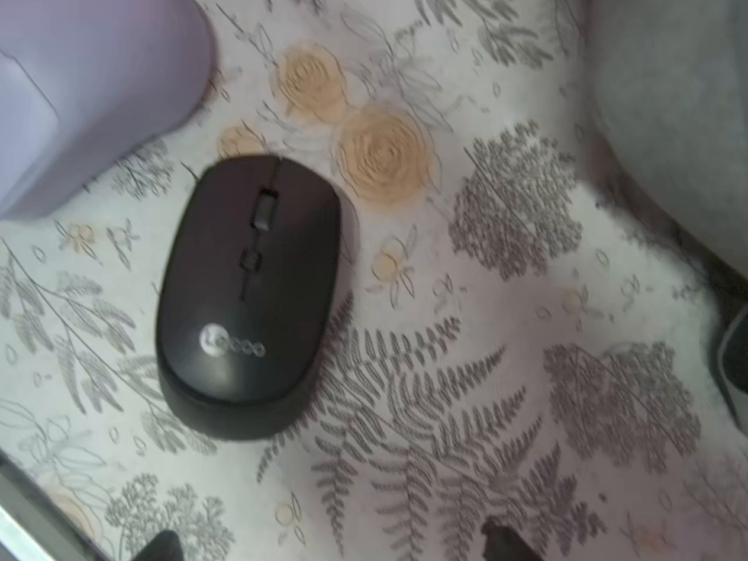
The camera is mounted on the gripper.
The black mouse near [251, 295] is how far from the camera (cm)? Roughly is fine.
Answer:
13 centimetres
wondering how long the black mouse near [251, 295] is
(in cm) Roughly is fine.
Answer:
10 centimetres
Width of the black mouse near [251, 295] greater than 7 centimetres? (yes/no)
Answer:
no
